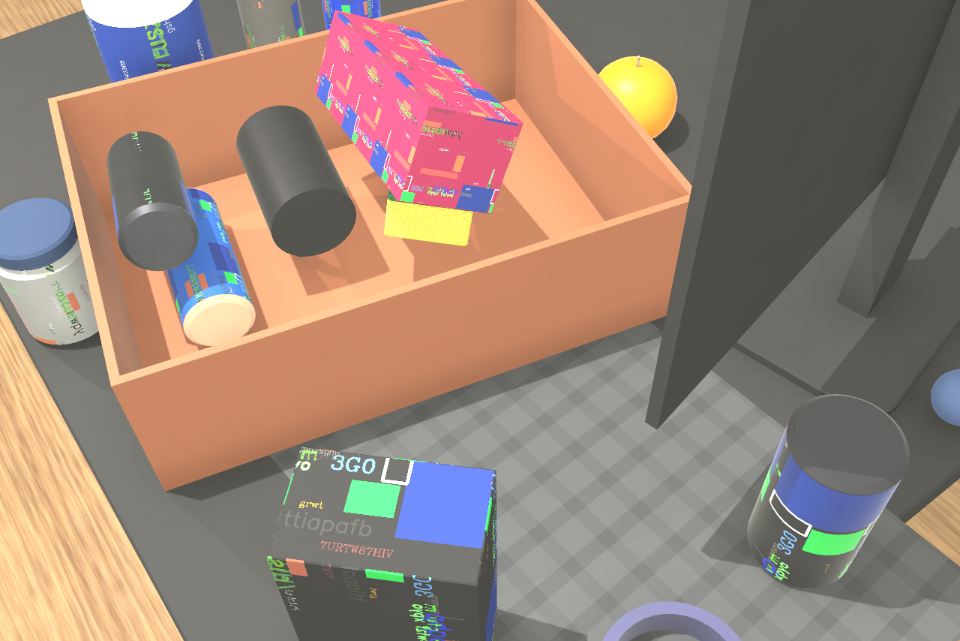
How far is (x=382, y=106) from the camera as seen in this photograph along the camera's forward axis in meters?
0.660

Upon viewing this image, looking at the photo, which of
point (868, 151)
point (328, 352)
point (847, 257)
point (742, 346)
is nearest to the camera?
point (868, 151)

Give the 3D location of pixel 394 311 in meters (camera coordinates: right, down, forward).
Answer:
(-0.055, -0.006, 0.624)

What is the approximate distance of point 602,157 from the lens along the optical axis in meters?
0.785

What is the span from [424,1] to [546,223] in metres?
0.366

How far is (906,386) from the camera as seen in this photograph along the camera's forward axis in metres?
0.696

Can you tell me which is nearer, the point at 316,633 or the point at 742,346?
the point at 316,633

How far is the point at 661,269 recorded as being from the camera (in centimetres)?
70.9

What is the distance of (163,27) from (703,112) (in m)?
0.485

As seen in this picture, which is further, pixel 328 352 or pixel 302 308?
pixel 302 308

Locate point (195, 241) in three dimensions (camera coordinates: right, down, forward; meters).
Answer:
(-0.199, -0.055, 0.680)

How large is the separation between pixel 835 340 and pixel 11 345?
4.202ft

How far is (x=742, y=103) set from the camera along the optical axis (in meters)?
0.377

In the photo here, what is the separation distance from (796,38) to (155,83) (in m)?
0.548

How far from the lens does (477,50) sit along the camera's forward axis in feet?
2.865

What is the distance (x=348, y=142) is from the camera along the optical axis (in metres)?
0.890

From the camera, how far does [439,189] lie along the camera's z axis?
63.5 cm

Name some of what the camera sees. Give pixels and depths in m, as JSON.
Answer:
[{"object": "jar", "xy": [46, 271], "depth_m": 0.687}]
